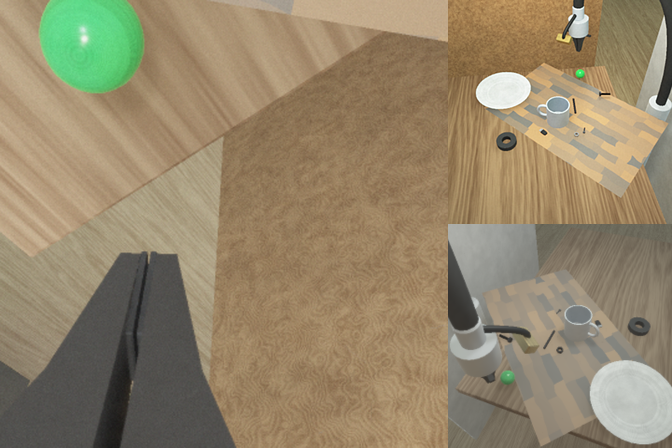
Relative to the camera, the ball at 92,43 sits at a depth of 15.3cm.
Measured from the camera, the surface at 332,316 is 36.8cm away.
With the surface at 396,97 set to zero depth, the surface at 18,381 sits at 125.0cm.
As far as I can tell, the surface at 12,75 is 20.0cm from the camera.
From where the picture was taken, the surface at 305,43 is about 19.0cm away.
The surface at 57,167 lies at roughly 22.9cm from the camera.
